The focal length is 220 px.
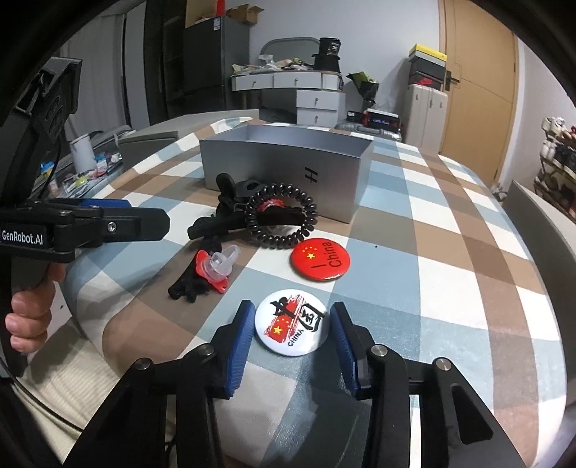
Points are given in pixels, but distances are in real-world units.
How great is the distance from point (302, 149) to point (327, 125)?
166.6 cm

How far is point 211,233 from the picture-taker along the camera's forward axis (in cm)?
16.7

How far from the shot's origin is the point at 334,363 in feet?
0.347

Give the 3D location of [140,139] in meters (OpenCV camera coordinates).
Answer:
(-0.458, -0.330, 0.488)

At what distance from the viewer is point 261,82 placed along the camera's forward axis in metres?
1.450

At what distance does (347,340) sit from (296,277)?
7.2 cm

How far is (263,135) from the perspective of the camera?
0.283 metres

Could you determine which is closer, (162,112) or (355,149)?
(355,149)

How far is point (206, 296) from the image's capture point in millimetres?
137

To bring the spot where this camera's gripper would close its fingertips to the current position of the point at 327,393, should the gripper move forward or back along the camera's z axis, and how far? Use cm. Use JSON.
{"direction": "back", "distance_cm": 3.7}

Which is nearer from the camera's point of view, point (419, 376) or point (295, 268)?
point (419, 376)

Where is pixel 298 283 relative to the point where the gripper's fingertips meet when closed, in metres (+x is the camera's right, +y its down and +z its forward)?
(0.002, -0.014, 0.019)

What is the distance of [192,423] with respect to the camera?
0.042m

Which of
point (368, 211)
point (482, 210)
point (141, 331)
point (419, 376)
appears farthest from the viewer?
point (482, 210)

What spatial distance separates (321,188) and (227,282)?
0.113 metres

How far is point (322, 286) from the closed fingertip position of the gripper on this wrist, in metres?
0.028

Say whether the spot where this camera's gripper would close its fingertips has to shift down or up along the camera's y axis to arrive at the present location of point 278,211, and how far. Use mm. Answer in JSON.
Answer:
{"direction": "up", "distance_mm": 67}

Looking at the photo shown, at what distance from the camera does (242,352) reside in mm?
87

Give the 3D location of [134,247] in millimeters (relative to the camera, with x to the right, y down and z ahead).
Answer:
(-151, -3, 172)

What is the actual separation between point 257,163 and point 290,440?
219mm

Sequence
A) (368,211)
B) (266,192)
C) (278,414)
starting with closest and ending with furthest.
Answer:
(278,414) → (266,192) → (368,211)

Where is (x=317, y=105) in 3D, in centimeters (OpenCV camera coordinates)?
(18.5, -113.0, 146.3)

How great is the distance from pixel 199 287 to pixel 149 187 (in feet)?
0.790

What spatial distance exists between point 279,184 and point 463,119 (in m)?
2.321

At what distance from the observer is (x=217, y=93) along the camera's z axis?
62.33 inches

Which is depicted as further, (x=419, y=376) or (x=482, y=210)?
(x=482, y=210)

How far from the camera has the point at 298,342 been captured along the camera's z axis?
110mm
